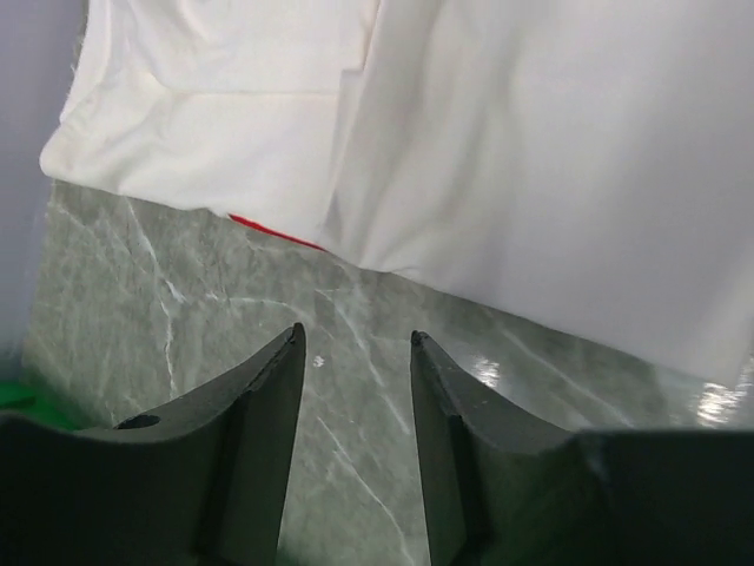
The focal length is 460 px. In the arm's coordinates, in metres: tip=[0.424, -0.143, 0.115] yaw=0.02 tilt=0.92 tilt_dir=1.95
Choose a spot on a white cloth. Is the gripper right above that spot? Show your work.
White cloth: pixel (540, 159)
Going straight down, the gripper lands at: (447, 313)
Gap right in the image ≈ 0.045 m
Gap up in the image ≈ 0.075 m
Image right, in the arm's axes = (cos(yaw), sin(yaw)) = (cos(0.02), sin(0.02)) = (1.000, 0.020)
Image up, in the arm's axes = (-sin(yaw), cos(yaw)) = (-0.020, 1.000)
Move = gap right * image right + gap up * image up = 0.045 * (1.000, 0.020) + 0.075 * (-0.020, 1.000) = (0.043, 0.076) m
Target = tip + move = (0.424, -0.143) + (0.043, 0.076) = (0.467, -0.067) m
Distance to move = sqrt(0.043^2 + 0.076^2) = 0.087 m
Lined up (within 0.02 m)? 0.087 >= 0.02, so no
